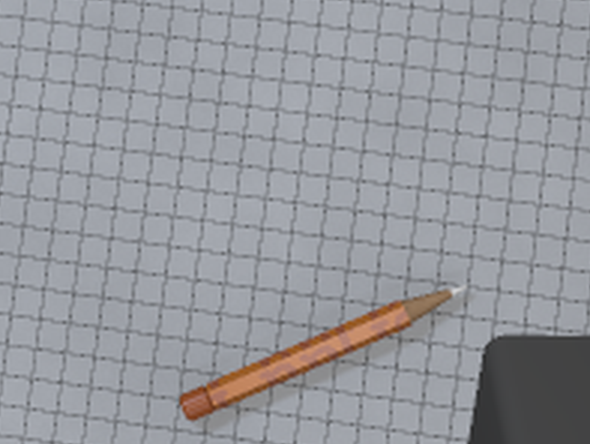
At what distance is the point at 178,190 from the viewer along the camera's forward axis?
1.370ft

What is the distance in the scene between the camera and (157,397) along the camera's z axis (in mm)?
417

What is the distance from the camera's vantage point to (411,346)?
1.368 ft

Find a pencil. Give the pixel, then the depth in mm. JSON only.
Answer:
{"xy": [309, 355], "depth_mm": 409}

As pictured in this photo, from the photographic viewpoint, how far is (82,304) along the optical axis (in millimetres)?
418

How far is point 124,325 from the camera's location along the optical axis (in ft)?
1.370
